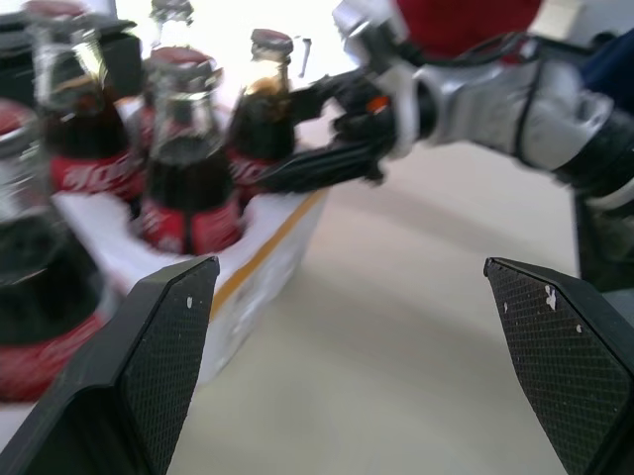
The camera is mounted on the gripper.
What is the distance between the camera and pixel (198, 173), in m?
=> 0.197
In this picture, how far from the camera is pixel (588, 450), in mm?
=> 64
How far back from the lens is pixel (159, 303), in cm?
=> 6.9
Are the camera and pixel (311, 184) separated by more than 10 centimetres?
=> yes
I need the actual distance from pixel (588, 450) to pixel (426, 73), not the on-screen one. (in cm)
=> 25.5
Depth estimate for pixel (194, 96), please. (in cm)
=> 17.9
